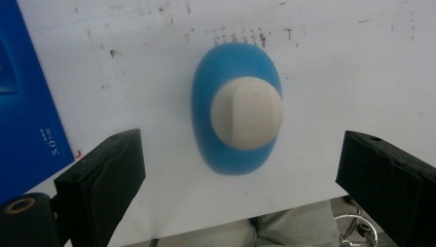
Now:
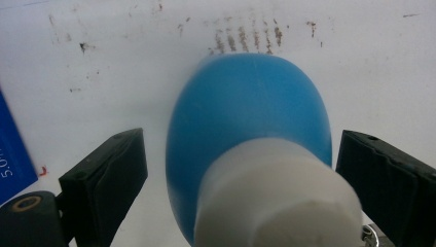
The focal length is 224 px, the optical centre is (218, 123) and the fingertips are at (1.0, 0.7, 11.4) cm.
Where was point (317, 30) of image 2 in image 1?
[292, 34]
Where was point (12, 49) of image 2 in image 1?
[59, 57]
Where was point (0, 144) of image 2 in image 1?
[50, 129]
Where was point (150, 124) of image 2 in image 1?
[164, 113]
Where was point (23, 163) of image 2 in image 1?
[64, 146]
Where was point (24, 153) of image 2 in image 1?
[65, 139]
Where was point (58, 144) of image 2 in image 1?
[90, 131]
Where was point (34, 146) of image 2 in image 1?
[72, 133]
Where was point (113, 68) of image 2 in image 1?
[135, 69]
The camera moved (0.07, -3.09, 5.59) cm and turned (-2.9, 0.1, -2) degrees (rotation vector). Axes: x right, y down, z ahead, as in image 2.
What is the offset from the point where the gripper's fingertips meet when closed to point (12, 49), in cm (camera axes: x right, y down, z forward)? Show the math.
Same point in image 1: (59, 57)
Lens distortion: small
Without the rotation = (59, 57) rotated by (2.9, -0.1, 2) degrees = (58, 39)
Parallax in x = 58 - 12 = 46 px
Pixels from centre = 58 - 218 = -160 px
Depth = (focal length * move right - pixels from centre * move ahead) / parallax = (224 * 0.07 - (-160) * 5.59) / 46 = (15.68 - (-894.4)) / 46 = 910.08 / 46 = 19.8 cm
Right of the camera = (x - centre x) * depth / focal length = (12 - 218) * 19.8 / 224 = -18.2 cm
Down from the camera = (y - centre y) * depth / focal length = (49 - 123) * 19.8 / 224 = -6.5 cm
Offset = (right, down, depth) - fingertips = (-18.2, -6.5, 19.8) - (1.0, 0.7, 11.4) = (-19.2, -7.2, 8.4) cm
Between the fingers? no
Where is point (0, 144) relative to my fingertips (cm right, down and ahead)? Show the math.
Same point in image 1: (50, 129)
Lens distortion: small
Without the rotation = (50, 129) rotated by (2.9, -0.1, 2) degrees = (49, 112)
Parallax in x = 49 - 0 = 49 px
Pixels from centre = 49 - 218 = -169 px
Depth = (focal length * move right - pixels from centre * move ahead) / parallax = (224 * 0.07 - (-169) * 5.59) / 49 = (15.68 - (-944.71)) / 49 = 960.39 / 49 = 19.6 cm
Right of the camera = (x - centre x) * depth / focal length = (0 - 218) * 19.6 / 224 = -19.1 cm
Down from the camera = (y - centre y) * depth / focal length = (144 - 123) * 19.6 / 224 = 1.8 cm
Offset = (right, down, depth) - fingertips = (-19.1, 1.8, 19.6) - (1.0, 0.7, 11.4) = (-20.1, 1.1, 8.2) cm
Between the fingers? no
